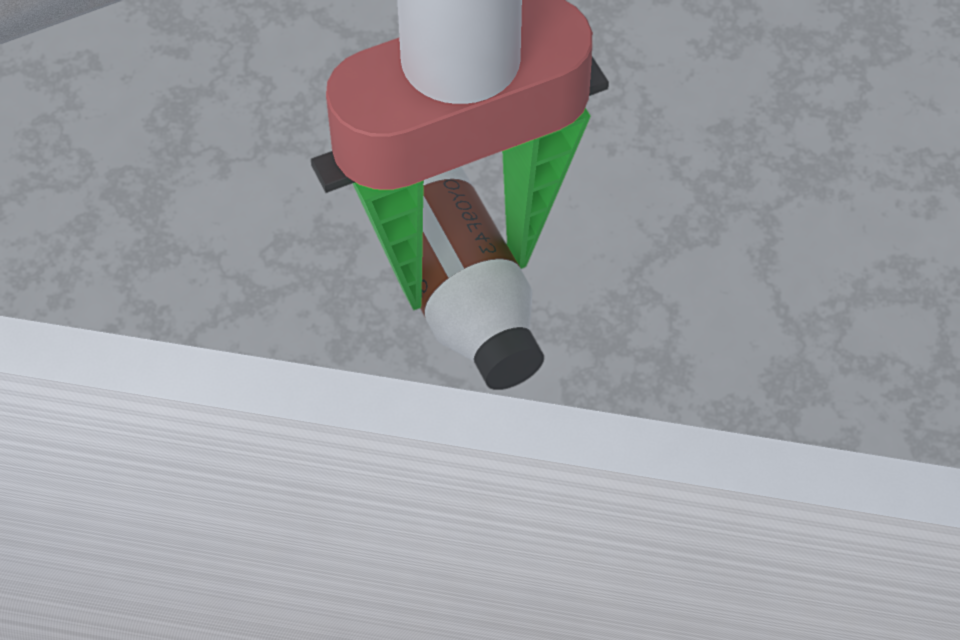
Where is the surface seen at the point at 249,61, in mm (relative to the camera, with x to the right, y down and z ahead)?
(-250, -280, 2065)

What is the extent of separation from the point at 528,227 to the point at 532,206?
0.012 metres

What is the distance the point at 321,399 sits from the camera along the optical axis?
1.940ft

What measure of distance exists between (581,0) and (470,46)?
141.4cm

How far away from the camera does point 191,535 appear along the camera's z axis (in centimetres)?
67.4

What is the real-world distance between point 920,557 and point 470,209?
36.0 cm

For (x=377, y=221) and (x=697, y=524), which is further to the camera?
(x=377, y=221)

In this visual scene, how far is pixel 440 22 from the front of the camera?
2.342 ft

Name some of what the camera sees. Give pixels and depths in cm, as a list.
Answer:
- bottle (475, 284): 86.8 cm

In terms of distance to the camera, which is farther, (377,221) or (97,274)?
(97,274)

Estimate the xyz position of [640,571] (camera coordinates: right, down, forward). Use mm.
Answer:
(53, 83, 632)

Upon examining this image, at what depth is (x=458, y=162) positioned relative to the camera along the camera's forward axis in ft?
2.563

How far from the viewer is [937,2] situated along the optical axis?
6.918 ft

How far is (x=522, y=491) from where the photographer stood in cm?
59.9

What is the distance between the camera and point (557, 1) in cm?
78.5

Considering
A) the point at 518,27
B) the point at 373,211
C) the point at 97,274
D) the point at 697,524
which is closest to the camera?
the point at 697,524

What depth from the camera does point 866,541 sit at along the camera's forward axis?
0.585 meters

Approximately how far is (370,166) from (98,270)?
1.201m
